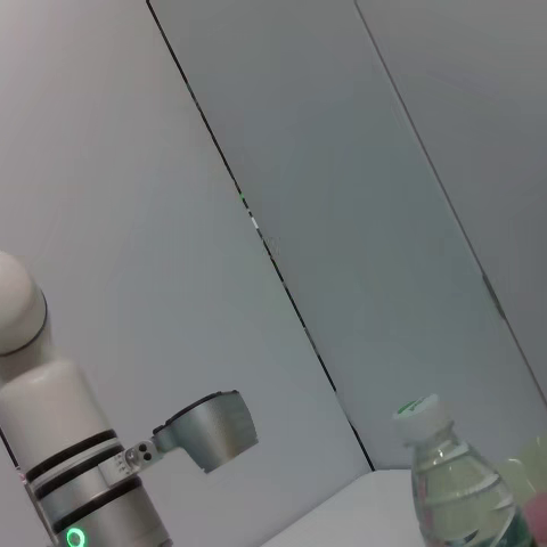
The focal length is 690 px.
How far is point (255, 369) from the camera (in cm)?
95.1
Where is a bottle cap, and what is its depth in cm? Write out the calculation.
Position in the image: (423, 416)
Opposite edges: (397, 431), (443, 406)
Size in pixels = √((443 - 397)² + (431 - 406)²) = 52 px
Actual size ≈ 3.1 cm
Depth = focal length · actual size / size in pixels = 690 · 3.1 / 52 = 41.1 cm
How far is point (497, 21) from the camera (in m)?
0.544
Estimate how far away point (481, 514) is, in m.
0.388
